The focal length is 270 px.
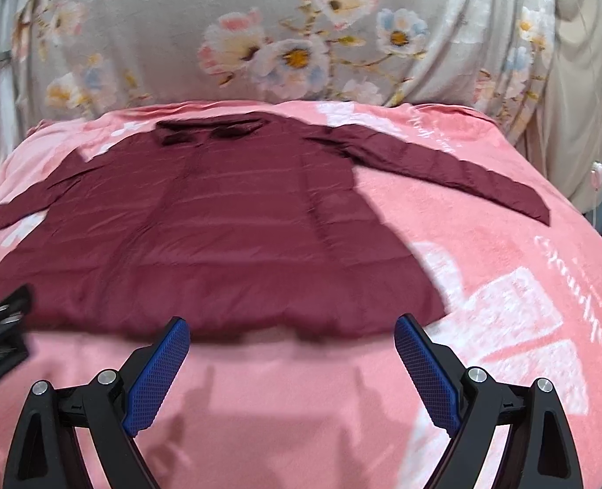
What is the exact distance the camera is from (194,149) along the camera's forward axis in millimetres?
454

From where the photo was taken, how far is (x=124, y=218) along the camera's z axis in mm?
260

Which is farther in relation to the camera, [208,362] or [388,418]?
[208,362]

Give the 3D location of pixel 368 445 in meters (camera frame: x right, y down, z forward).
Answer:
(0.041, 0.118, 0.124)

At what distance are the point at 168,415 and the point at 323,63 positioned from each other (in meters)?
0.797

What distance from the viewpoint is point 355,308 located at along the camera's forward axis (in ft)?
0.572

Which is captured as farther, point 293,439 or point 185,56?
point 185,56

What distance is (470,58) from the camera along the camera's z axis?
1.823 feet

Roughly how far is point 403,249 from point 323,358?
0.119 metres

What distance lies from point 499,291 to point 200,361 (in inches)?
10.68

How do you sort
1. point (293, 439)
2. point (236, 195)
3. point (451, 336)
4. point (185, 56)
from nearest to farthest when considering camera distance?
point (293, 439), point (451, 336), point (236, 195), point (185, 56)

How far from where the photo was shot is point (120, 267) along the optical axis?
0.184 m

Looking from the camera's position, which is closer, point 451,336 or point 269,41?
point 451,336

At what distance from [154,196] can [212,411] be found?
0.275m

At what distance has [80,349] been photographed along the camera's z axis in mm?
156

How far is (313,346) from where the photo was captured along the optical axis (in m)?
0.179

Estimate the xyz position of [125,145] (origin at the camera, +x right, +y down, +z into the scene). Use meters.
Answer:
(-0.389, -0.223, 0.487)

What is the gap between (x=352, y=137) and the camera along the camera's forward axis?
43.2 cm

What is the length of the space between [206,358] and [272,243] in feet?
0.349

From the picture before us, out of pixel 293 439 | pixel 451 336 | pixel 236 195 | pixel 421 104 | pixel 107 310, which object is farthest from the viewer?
pixel 421 104

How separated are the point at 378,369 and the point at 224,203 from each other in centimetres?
22.1

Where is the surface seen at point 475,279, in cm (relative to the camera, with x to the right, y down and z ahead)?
(17.2, 3.4, 22.7)

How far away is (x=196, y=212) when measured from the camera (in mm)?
268
